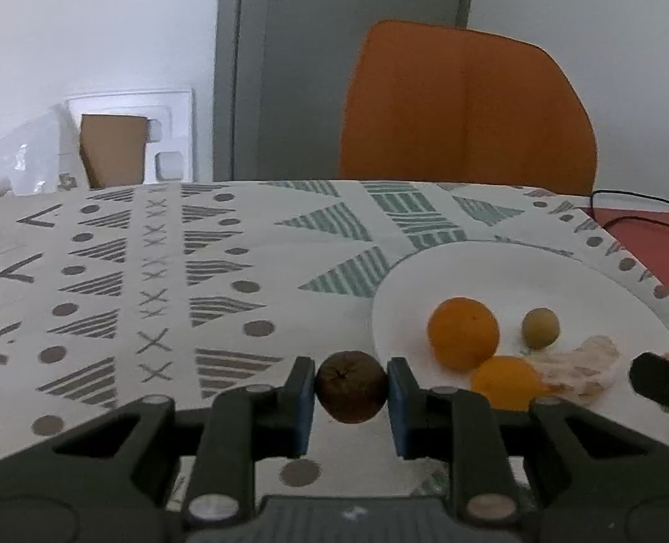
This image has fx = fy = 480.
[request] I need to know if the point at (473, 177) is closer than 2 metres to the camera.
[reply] yes
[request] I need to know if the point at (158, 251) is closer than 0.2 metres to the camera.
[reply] no
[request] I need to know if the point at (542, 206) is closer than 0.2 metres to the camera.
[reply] no
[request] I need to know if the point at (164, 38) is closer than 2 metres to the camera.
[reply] yes
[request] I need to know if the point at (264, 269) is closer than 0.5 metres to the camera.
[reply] yes
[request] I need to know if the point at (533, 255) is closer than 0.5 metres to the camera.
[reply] yes
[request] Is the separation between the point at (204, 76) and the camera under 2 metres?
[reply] yes
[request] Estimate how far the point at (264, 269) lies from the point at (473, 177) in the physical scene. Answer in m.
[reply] Best guess: 0.545 metres.
